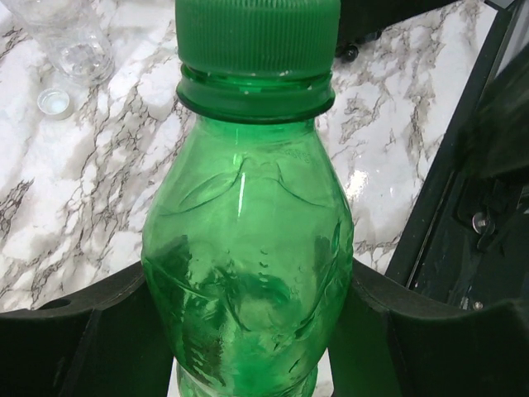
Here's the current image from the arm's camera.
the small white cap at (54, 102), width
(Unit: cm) To grasp the small white cap at (54, 102), the gripper must open about 3.6 centimeters.
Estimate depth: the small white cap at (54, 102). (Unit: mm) The small white cap at (54, 102) sits 347 millimeters from the camera.
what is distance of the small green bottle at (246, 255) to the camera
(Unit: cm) The small green bottle at (246, 255) is at a depth of 7.0 centimeters.
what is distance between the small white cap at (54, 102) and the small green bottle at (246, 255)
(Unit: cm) Taking depth into account, the small white cap at (54, 102) and the small green bottle at (246, 255) are 37.7 centimeters apart.
